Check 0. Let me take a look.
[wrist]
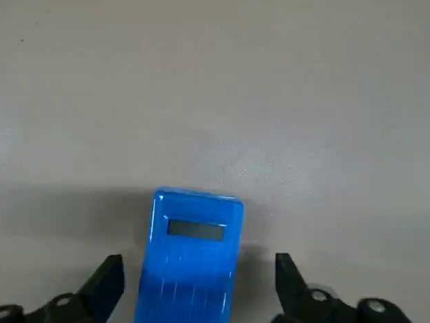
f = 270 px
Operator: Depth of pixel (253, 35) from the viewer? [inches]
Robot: 8 in
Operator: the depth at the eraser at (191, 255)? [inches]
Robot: 6 in
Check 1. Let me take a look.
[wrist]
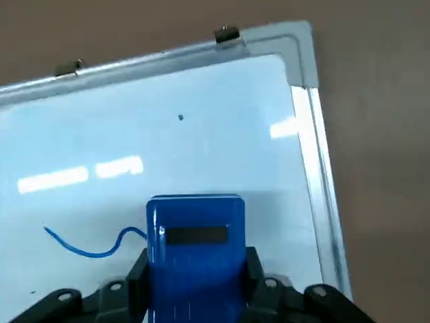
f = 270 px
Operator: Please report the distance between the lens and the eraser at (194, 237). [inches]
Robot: 5 in
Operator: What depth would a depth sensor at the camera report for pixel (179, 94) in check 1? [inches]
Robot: 7 in
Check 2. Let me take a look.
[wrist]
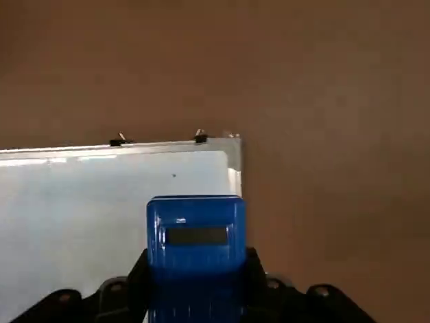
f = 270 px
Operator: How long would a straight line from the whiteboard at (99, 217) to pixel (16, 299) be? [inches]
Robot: 7 in
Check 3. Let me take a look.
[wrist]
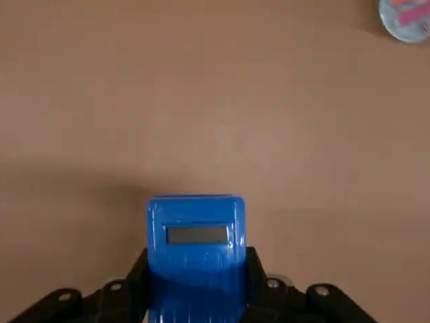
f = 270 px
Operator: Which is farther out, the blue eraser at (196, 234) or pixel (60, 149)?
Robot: pixel (60, 149)
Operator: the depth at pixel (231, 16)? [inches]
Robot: 12 in
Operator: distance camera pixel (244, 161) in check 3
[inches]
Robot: 12 in
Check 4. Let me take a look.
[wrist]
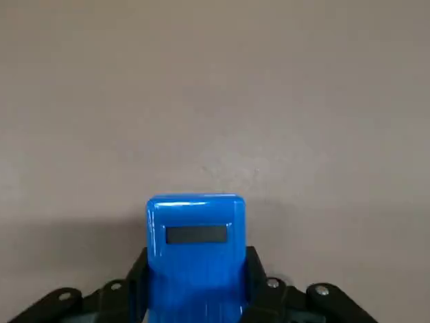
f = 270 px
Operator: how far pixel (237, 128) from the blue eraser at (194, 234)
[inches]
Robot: 4 in
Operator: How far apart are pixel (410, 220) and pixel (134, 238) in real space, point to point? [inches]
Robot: 8 in
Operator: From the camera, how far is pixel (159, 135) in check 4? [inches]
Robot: 8 in
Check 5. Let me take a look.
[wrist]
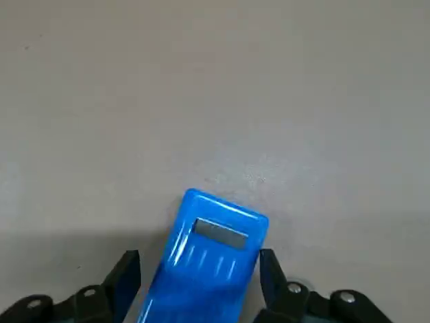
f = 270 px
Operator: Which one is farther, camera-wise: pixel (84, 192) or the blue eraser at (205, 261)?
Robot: pixel (84, 192)
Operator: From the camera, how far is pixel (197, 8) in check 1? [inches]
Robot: 8 in
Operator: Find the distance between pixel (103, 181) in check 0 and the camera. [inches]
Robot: 7 in
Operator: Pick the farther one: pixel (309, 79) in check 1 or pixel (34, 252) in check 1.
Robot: pixel (34, 252) in check 1
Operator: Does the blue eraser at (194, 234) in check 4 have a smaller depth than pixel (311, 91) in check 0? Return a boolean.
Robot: true
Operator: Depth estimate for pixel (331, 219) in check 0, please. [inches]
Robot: 7 in
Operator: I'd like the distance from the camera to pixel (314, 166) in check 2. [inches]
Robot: 15 in
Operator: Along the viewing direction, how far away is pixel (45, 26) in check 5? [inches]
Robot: 8 in
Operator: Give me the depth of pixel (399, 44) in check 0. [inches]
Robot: 8 in
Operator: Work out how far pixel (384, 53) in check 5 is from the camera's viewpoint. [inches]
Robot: 8 in
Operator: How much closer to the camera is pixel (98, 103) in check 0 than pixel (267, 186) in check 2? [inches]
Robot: 8 in
